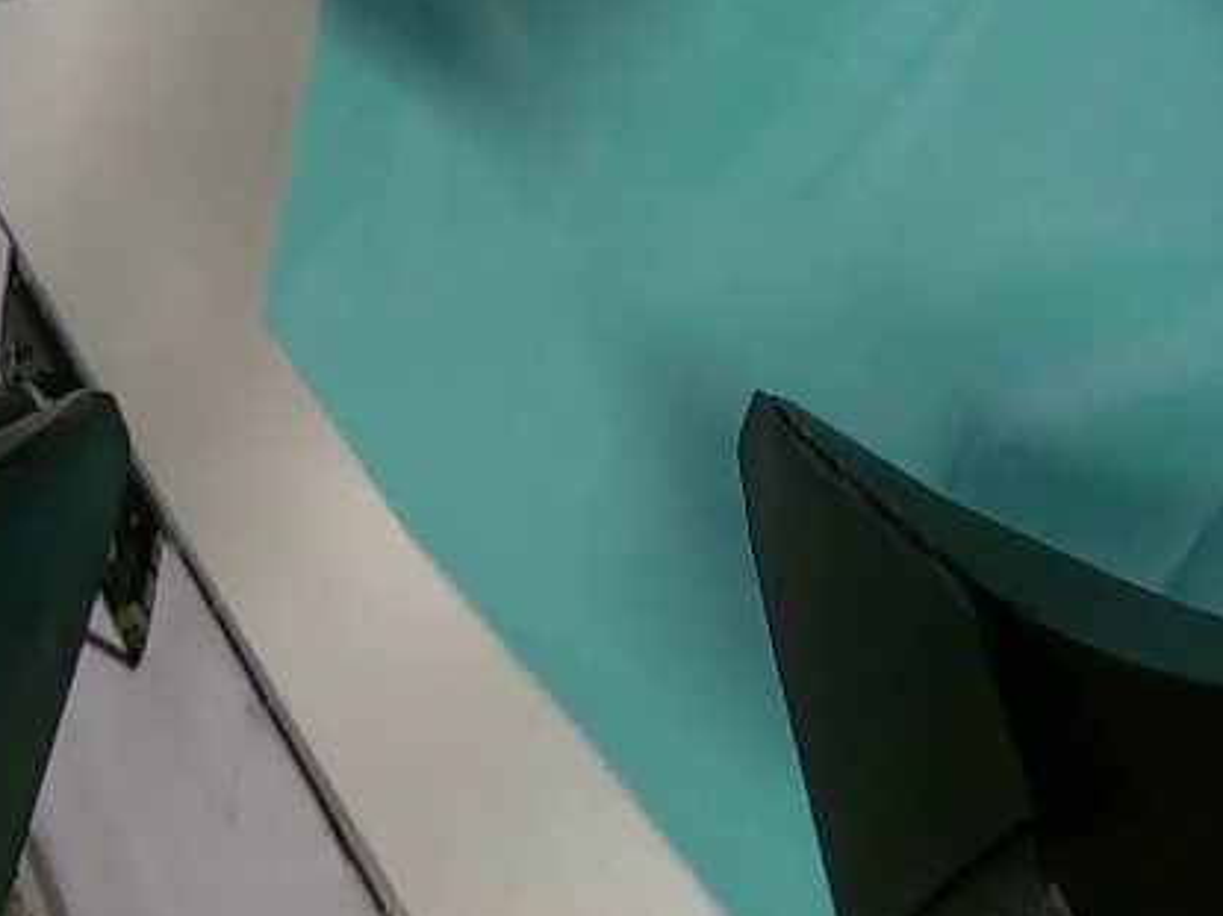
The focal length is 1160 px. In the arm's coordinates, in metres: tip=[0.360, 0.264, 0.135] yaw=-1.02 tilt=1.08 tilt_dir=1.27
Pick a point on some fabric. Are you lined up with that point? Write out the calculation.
Fabric: pixel (732, 78)
Where the gripper would land if lowered vertically: (884, 323)
Gap right in the picture ≈ -0.036 m
Gap up in the picture ≈ 0.045 m
Picture right, in the arm's axes = (cos(yaw), sin(yaw)) = (cos(-1.02), sin(-1.02)) = (0.523, -0.852)
Picture up, in the arm's axes = (-sin(yaw), cos(yaw)) = (0.852, 0.523)
Move = gap right × picture right + gap up × picture up = -0.036 × (0.523, -0.852) + 0.045 × (0.852, 0.523) = (0.020, 0.054) m
Target = tip + move = (0.360, 0.264) + (0.020, 0.054) = (0.380, 0.318) m
Length of the move = √(0.020² + 0.054²) = 0.058 m
Lined up (within 0.02 m)? 0.058 ≥ 0.02, so no
